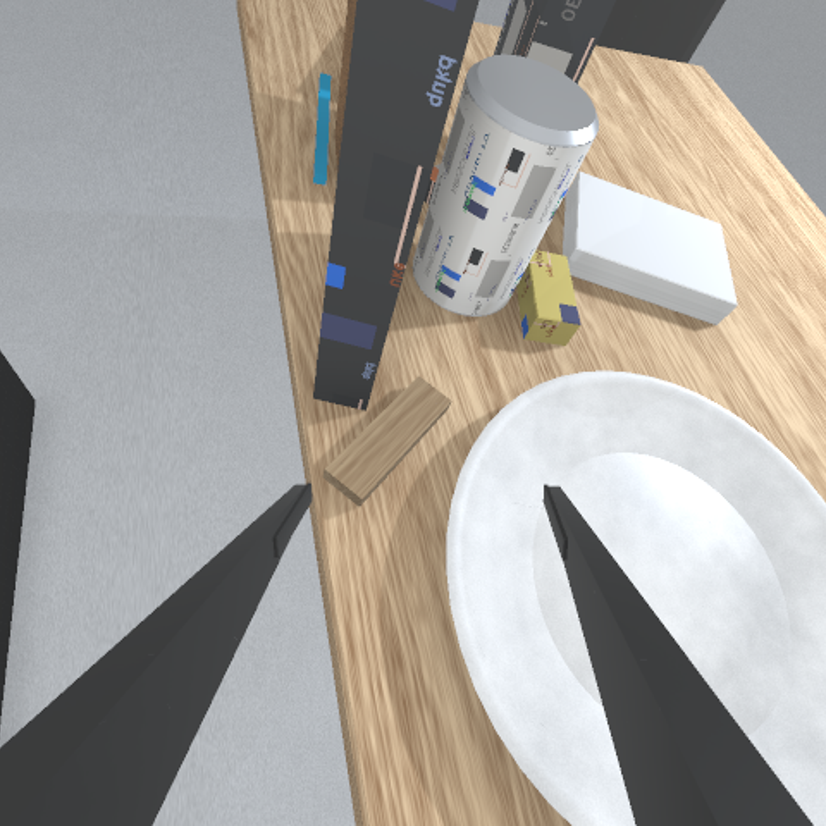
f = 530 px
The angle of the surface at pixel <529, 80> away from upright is 90 degrees.
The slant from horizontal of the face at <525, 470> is 17 degrees.
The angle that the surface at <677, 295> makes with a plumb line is 1 degree.
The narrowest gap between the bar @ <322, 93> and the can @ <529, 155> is 7.9 centimeters.
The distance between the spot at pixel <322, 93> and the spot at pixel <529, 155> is 23.9 centimeters.
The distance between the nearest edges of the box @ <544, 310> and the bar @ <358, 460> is 7.7 centimeters.
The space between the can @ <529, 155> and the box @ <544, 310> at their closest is 0.5 centimeters.
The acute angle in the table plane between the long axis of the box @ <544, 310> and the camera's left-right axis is 90 degrees.
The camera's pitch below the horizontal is 57 degrees.
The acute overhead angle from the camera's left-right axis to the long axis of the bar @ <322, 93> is 87 degrees.
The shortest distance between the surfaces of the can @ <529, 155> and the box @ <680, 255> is 4.5 centimeters.
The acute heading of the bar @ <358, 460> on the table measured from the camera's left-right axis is 53 degrees.
